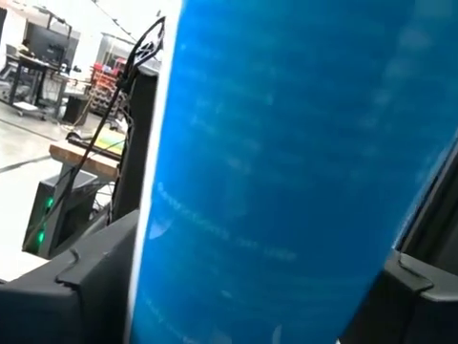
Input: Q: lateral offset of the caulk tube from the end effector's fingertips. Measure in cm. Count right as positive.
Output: 0.9
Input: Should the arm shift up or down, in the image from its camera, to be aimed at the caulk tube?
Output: up
